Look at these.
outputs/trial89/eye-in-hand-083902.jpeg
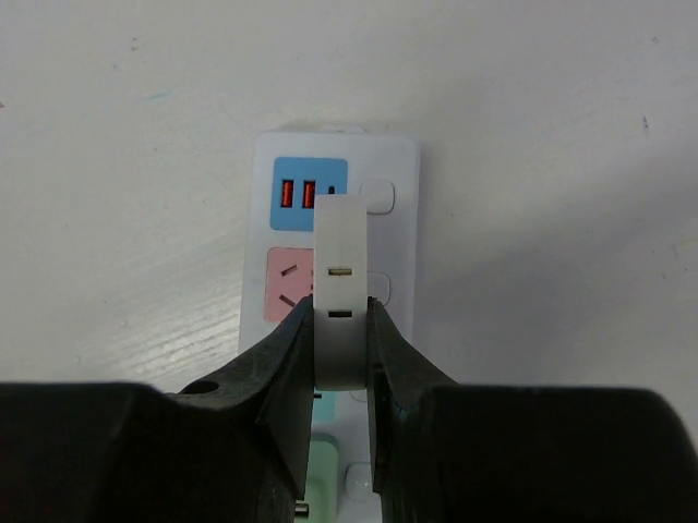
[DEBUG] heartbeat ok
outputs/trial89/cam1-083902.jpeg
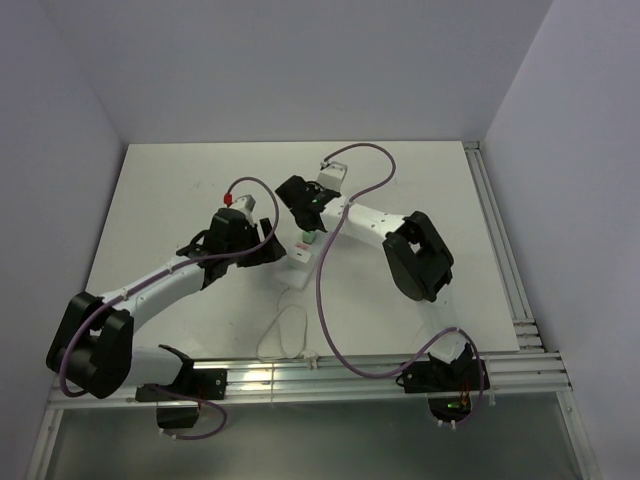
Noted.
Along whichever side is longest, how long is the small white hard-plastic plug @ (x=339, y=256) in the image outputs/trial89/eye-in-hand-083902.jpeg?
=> 6.2 cm end to end.
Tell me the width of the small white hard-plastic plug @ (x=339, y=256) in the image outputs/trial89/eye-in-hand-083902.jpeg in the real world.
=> Close to 1.7 cm.
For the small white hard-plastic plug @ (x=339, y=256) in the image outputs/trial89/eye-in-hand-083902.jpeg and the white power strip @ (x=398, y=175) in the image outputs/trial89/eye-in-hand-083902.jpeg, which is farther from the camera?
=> The white power strip.
